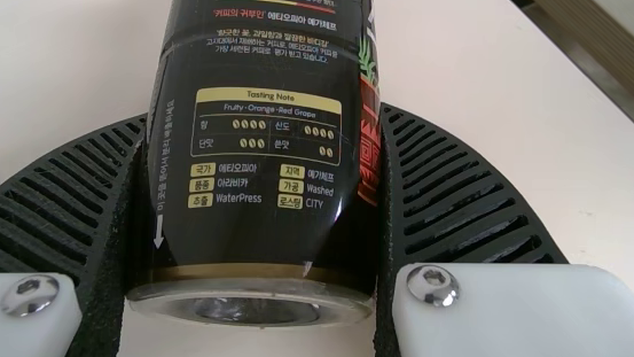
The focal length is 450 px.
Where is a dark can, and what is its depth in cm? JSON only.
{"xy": [253, 229], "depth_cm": 8.5}
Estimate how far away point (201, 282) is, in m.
0.083
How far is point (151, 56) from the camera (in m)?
0.231
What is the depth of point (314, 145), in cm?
9.3
